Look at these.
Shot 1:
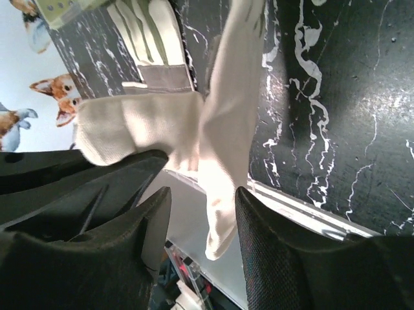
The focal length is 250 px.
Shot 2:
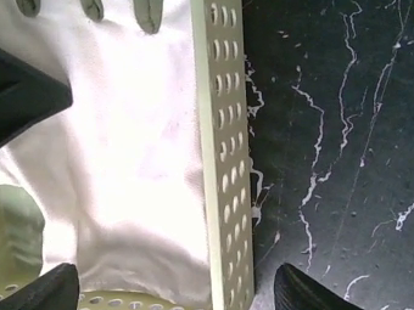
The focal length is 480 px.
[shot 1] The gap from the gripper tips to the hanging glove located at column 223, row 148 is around 28 millimeters.
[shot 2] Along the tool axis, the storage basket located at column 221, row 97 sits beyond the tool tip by 88 millimeters.
